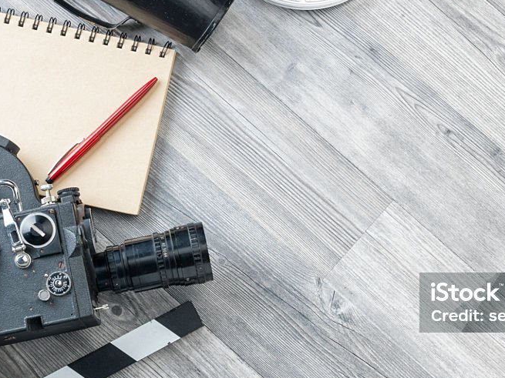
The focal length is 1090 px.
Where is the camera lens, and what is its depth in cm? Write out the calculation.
Pixel: (156, 261)
Edge pixels: (96, 273), (207, 251)
Size in pixels = √((207 - 96)² + (273 - 251)²) = 113 px
Real size ≈ 10.5 cm
Distance from the camera = focal length × real size / size in pixels = 1090 × 10.5 / 113 = 101.3 cm
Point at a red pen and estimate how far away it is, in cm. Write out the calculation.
Pixel: (97, 134)
Edge pixels: (46, 181), (157, 78)
Size in pixels = √((157 - 46)² + (181 - 78)²) = 151 px
Real size ≈ 15.0 cm
Distance from the camera = focal length × real size / size in pixels = 1090 × 15.0 / 151 = 108.3 cm
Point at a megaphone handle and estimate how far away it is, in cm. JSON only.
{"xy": [77, 8], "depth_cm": 111.3}
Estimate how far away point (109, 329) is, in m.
1.09
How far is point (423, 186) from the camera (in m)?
1.13
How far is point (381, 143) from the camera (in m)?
1.13
